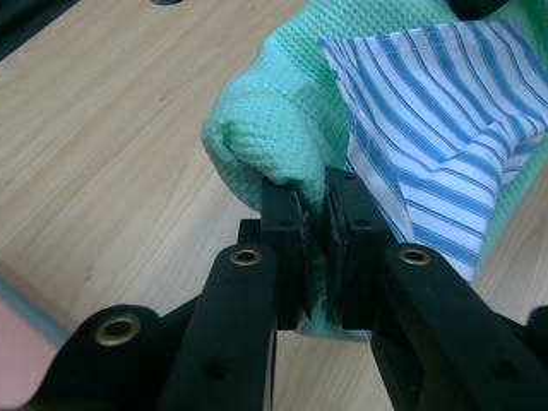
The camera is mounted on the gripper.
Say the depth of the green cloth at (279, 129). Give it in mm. 97 mm or so.
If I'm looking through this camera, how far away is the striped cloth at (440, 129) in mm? Maybe 128 mm.
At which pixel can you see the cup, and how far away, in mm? I'd need a view that shows the cup, and this one doesn't.
